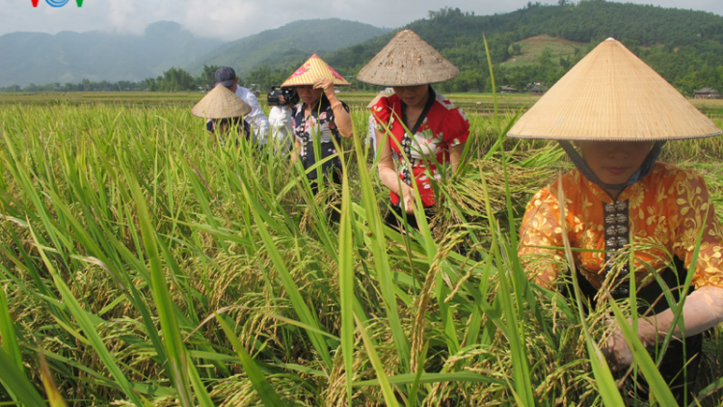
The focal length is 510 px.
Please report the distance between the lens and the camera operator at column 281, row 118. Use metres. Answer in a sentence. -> It's about 3.14 meters away.
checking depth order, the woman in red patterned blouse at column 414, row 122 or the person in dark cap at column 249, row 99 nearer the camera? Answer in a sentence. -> It looks like the woman in red patterned blouse is nearer.
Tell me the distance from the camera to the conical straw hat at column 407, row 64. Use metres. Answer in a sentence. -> I'd estimate 2.08 meters.
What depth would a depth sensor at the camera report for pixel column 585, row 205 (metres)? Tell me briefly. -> Roughly 1.34 meters.
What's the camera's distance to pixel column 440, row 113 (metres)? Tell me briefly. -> About 2.10 meters.
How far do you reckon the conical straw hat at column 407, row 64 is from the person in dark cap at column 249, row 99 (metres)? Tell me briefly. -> Just about 1.79 meters.
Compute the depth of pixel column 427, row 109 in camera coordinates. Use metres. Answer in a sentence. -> The depth is 2.11 meters.
